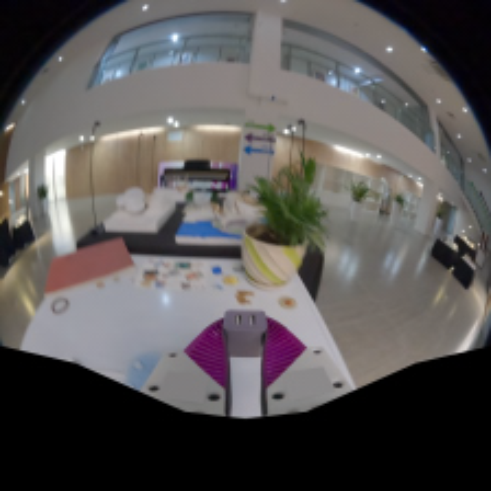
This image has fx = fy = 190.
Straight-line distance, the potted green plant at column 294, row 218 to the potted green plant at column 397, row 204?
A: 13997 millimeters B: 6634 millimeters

B

